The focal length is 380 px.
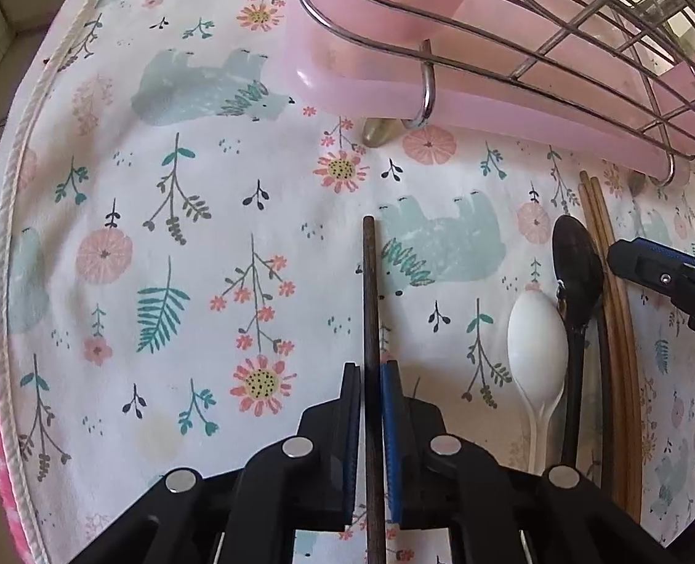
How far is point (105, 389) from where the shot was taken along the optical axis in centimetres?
11.0

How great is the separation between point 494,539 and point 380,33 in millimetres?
143

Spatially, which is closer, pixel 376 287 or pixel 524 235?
pixel 376 287

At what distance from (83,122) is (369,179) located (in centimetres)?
12.2

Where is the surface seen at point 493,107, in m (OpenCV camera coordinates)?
(0.057, -0.069, 0.131)

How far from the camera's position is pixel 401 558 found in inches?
4.67

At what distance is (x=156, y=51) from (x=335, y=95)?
8.9 cm

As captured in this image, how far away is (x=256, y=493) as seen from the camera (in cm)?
6.5

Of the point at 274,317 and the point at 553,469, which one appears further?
the point at 274,317

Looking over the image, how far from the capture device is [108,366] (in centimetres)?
11.2

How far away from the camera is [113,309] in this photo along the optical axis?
11.4 centimetres

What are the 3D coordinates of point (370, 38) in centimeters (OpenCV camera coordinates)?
(0.7, -8.5, 11.2)

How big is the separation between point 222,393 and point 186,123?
0.103 meters

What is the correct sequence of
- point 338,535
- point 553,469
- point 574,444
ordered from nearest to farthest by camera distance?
point 553,469
point 338,535
point 574,444

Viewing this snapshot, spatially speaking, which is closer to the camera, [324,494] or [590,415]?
[324,494]

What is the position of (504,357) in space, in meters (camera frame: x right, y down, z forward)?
(0.066, 0.032, 0.149)

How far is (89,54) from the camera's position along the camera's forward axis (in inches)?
4.66

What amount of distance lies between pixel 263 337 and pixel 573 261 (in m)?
0.142

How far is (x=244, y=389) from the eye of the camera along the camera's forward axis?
0.123 m

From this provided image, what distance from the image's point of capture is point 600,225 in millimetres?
173

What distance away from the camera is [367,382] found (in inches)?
4.79

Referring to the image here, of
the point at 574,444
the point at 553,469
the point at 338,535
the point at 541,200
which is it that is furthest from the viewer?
the point at 541,200

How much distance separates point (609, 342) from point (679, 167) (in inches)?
5.28
